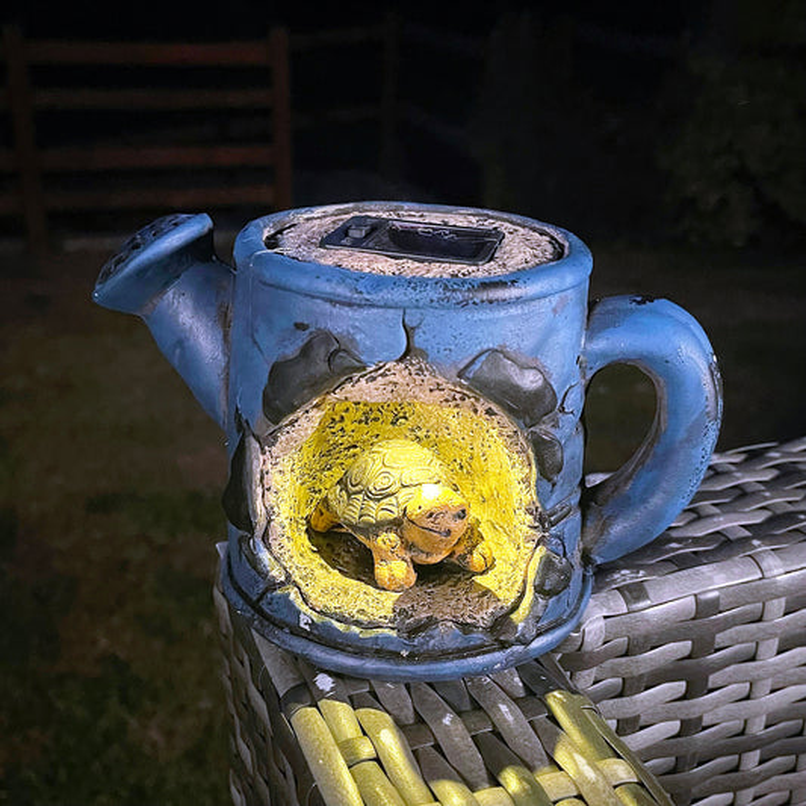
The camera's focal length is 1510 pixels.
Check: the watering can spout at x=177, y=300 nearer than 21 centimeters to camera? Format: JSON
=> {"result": false}
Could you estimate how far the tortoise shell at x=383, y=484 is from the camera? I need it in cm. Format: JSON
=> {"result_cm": 49.5}
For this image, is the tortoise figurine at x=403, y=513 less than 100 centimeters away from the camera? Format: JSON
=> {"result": true}
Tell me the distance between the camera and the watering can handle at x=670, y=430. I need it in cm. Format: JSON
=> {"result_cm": 47.7}
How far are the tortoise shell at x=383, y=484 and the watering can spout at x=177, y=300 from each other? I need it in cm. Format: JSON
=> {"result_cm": 8.9}
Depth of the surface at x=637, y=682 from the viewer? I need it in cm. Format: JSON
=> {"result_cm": 52.1}
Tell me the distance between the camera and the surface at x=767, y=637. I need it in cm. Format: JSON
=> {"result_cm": 53.2}
